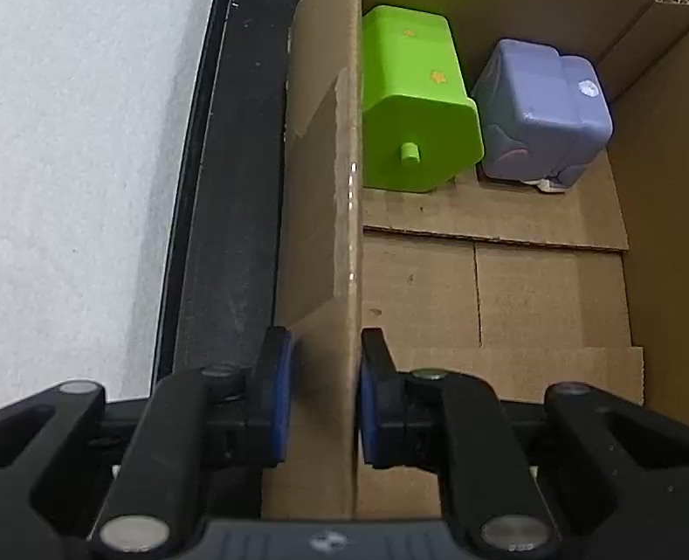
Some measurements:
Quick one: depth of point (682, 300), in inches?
About 9.1 inches from the camera.
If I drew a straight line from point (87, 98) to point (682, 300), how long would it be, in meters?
The distance is about 0.252 meters.
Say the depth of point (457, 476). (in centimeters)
Estimated at 7.5 centimeters.
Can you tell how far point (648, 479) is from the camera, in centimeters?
Around 6.9 centimeters.
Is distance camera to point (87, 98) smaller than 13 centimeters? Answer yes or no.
no
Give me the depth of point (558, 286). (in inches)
Somewhere near 10.1 inches.
